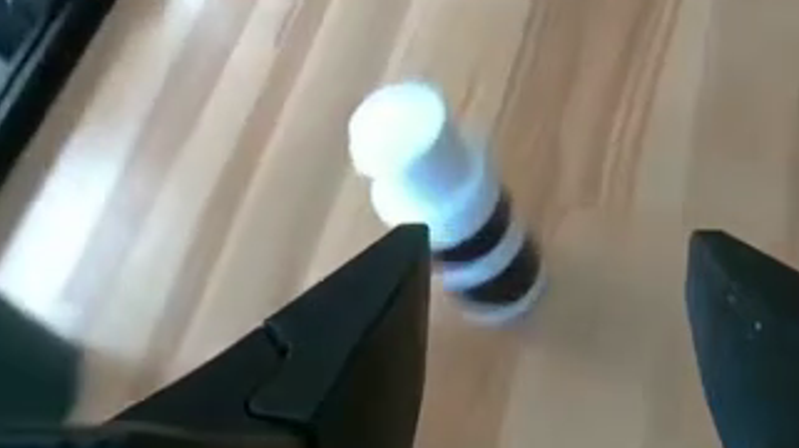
the black-and-white striped paint bottle at (444, 205) separation from fingertips (centimetres): 11
